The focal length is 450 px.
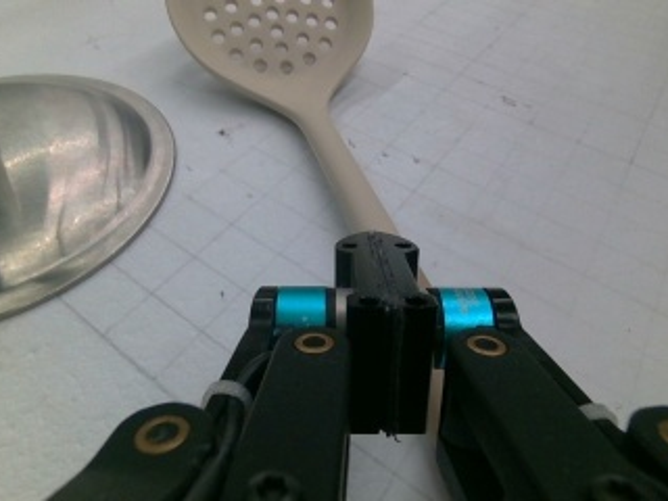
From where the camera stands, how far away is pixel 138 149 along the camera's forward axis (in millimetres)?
193

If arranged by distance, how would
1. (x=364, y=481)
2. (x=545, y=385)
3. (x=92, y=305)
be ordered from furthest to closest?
(x=92, y=305) > (x=364, y=481) > (x=545, y=385)

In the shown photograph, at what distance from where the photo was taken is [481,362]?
6.4 cm

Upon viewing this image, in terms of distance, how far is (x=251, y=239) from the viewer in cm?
16.9

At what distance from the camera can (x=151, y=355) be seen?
138 millimetres

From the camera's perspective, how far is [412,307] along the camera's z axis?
6.9 centimetres

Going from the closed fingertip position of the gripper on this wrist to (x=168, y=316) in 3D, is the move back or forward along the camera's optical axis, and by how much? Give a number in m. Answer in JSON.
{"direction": "forward", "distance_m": 0.034}

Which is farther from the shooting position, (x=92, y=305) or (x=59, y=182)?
(x=59, y=182)

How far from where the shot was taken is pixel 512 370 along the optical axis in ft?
0.20

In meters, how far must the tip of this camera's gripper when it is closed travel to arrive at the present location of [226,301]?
0.06

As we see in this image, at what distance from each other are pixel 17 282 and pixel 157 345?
0.05 meters

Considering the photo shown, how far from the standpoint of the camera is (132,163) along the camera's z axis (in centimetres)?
18.6

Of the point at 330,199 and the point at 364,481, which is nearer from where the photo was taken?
the point at 364,481

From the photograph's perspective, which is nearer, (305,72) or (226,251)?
(226,251)

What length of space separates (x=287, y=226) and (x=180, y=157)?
2.44 inches

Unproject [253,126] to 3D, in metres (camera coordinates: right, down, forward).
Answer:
(-0.038, -0.058, 0.212)

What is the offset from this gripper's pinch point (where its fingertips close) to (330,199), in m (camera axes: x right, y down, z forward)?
(-0.009, -0.028, 0.071)

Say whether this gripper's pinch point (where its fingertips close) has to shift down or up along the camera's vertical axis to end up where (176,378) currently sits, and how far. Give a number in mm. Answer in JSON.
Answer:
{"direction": "down", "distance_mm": 31}

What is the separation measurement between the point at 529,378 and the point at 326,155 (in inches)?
5.67

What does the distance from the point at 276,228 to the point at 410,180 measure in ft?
0.20

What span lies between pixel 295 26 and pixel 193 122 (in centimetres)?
7.1

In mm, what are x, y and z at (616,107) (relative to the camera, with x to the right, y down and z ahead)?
(148, -75, 237)

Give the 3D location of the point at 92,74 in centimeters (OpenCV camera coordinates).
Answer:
(-12.6, -9.2, 23.4)

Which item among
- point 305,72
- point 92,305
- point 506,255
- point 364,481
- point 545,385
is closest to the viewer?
point 545,385

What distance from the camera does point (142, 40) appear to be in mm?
257

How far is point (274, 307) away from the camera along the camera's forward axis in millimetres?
75
